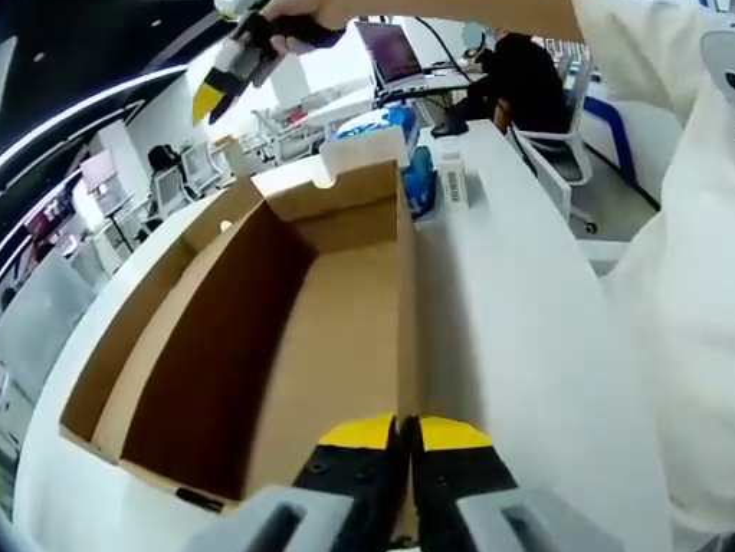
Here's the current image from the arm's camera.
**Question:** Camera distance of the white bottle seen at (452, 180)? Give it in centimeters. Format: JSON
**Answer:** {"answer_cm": 32.9}

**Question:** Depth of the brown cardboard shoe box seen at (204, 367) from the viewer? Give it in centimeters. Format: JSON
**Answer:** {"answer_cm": 18.3}

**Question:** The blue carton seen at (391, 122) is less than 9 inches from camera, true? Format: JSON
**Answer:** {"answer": false}

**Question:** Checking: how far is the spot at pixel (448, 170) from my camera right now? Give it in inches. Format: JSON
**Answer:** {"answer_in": 12.7}

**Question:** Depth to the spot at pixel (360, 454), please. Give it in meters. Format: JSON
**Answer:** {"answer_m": 0.079}

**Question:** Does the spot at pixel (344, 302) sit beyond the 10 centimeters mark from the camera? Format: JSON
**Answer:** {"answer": true}

